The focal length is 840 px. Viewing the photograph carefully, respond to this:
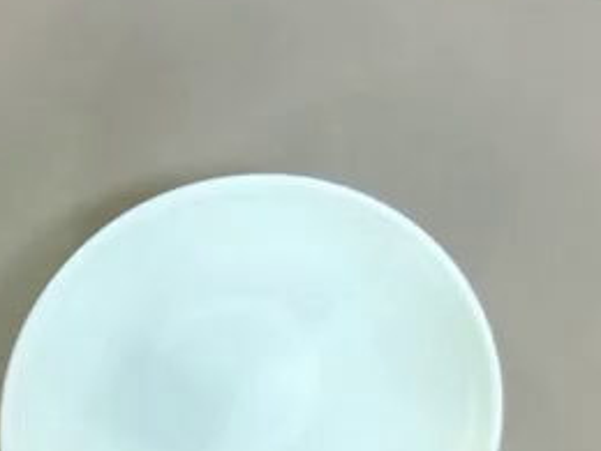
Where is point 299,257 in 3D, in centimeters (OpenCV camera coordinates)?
(0.0, 0.7, 17.5)

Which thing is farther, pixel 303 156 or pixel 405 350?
pixel 303 156

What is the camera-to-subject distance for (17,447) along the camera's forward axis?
160 millimetres

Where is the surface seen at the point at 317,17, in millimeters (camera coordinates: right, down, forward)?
(5, -55, 219)

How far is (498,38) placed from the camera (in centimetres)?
23.1

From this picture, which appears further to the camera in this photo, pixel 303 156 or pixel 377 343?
pixel 303 156

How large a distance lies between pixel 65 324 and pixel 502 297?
12.9 cm

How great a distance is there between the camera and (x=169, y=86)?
211mm

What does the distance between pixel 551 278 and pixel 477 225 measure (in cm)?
2.9

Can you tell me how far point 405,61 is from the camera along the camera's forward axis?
8.87 inches

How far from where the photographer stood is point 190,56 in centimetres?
21.2

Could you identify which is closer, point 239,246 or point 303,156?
point 239,246

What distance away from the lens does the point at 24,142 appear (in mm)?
203

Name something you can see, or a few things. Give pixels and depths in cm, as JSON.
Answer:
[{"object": "white bowl", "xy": [250, 412], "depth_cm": 18.2}]

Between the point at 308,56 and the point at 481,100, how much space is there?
50 millimetres

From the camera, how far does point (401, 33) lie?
0.737ft

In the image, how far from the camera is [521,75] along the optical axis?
234mm

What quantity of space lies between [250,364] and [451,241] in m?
0.078
